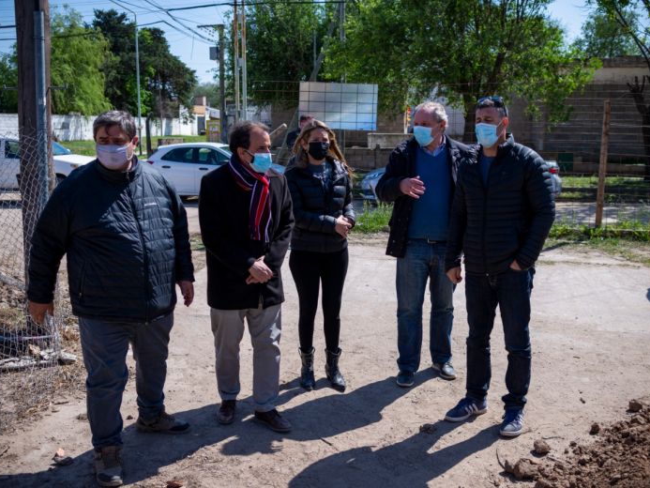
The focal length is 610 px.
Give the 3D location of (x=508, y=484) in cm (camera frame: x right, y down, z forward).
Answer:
(101, 133, 339)

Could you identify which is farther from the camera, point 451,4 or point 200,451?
point 451,4

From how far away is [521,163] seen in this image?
3800 millimetres

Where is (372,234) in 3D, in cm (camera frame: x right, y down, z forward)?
(86, -18, 1098)

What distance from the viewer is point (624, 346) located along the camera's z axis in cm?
551

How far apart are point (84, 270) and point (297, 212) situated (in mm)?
1611

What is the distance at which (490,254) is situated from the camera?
387 cm

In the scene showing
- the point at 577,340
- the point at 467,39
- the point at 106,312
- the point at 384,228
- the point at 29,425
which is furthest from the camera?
the point at 467,39

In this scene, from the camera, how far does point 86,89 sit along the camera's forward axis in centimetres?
4621

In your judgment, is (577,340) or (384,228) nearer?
(577,340)

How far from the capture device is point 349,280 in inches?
311

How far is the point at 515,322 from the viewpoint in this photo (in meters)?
3.88

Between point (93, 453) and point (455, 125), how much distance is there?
24017 mm

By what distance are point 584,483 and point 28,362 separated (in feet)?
12.8

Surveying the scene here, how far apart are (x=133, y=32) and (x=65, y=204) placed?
70200 millimetres

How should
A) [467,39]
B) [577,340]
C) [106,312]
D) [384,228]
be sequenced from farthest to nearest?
1. [467,39]
2. [384,228]
3. [577,340]
4. [106,312]

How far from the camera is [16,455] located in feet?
11.8

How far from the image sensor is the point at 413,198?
4580 mm

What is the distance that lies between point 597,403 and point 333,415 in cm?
189

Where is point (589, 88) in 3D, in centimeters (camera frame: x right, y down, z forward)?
(1149, -674, 2670)

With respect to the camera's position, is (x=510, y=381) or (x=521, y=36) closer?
(x=510, y=381)

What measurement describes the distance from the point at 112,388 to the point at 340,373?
6.54ft

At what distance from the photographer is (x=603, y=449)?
11.7ft
